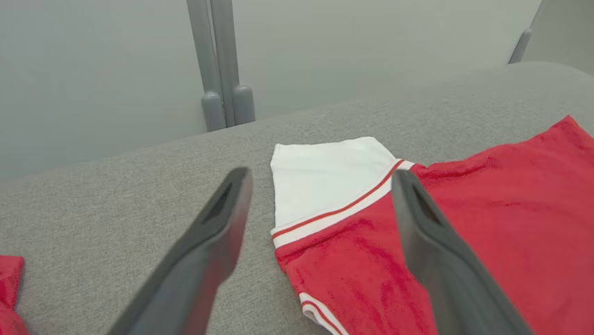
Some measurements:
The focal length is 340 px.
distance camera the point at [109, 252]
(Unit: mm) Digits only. 281
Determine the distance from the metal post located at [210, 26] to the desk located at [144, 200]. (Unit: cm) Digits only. 40.3
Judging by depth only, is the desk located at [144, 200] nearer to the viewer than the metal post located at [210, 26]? Yes
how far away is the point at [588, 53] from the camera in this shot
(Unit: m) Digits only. 1.526
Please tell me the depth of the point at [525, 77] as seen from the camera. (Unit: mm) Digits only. 536
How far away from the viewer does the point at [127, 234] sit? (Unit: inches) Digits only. 11.6
